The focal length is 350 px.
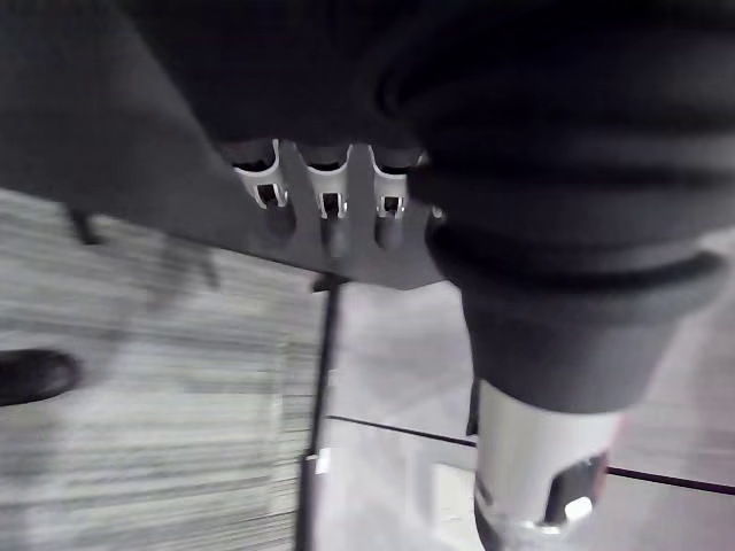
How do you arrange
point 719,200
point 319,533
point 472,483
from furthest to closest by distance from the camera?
point 319,533 → point 472,483 → point 719,200

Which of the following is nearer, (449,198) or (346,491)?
(449,198)

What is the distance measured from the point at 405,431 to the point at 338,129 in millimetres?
520

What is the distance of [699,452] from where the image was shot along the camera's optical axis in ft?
0.88

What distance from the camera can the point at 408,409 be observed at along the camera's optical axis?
53.5cm

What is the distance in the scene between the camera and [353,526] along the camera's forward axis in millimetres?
601

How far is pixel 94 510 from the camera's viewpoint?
46.5 cm

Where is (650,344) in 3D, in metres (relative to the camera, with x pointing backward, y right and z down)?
(-0.060, 0.047, 0.010)

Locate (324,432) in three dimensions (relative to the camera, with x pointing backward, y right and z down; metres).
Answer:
(-0.661, -0.099, 0.277)

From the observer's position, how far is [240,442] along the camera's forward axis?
0.58 meters

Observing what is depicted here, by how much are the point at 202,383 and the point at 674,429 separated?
595 millimetres

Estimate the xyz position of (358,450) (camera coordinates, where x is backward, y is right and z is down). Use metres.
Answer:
(-0.623, -0.032, 0.294)

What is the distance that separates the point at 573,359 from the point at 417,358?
48.7 cm

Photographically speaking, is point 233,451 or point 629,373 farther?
point 233,451

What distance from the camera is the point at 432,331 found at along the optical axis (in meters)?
0.52

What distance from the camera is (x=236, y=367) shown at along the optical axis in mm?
594

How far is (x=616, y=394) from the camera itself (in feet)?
0.21

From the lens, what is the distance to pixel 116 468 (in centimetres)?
48.5

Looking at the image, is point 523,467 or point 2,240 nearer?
point 523,467

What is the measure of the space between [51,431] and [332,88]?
0.61m

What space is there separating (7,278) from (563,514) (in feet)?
2.04

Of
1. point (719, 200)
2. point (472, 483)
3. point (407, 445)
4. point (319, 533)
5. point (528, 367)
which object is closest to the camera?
point (719, 200)

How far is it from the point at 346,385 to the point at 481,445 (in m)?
0.63
